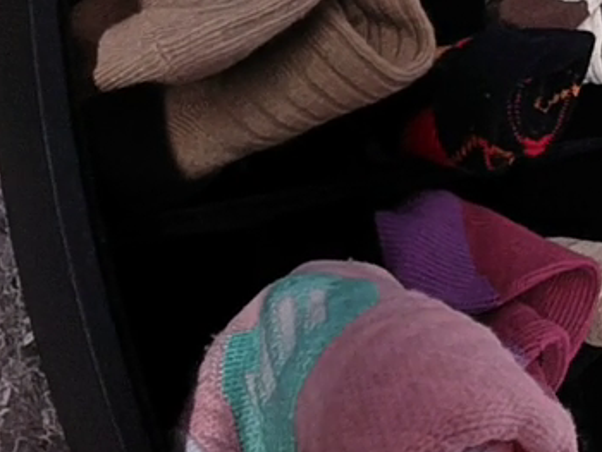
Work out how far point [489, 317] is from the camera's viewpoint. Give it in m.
0.151 m

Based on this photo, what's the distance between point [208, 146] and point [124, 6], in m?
0.042 m

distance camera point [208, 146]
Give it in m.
0.141 m

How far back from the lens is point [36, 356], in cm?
15.3 cm

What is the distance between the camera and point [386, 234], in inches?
6.5 in

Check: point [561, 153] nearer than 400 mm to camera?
yep

